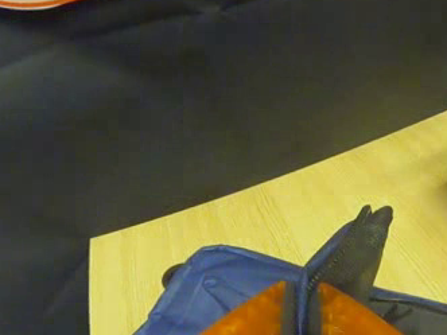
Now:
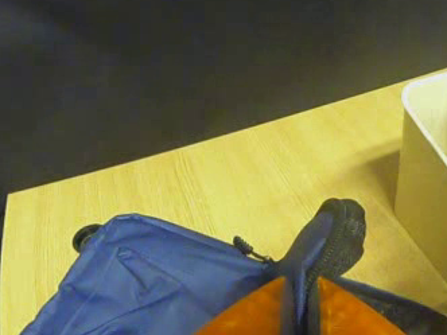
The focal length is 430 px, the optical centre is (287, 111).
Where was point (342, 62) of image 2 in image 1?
[414, 87]
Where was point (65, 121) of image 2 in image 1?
[149, 164]
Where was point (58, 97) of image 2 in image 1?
[141, 141]
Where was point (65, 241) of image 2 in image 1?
[153, 279]
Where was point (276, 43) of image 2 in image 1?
[351, 74]
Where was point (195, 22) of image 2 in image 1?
[272, 59]
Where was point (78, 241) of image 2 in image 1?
[167, 277]
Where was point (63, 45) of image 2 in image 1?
[144, 90]
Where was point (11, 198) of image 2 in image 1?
[94, 242]
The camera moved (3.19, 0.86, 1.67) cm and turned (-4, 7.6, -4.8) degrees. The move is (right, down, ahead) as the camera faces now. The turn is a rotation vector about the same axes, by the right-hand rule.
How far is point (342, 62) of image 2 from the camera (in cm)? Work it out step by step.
Same point in image 1: (414, 87)
Lens distortion: too large to triangulate
Depth by eye ~ 66.1 cm
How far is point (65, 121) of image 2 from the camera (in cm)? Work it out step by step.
Same point in image 1: (149, 164)
Lens distortion: too large to triangulate
Depth by eye ~ 54.8 cm
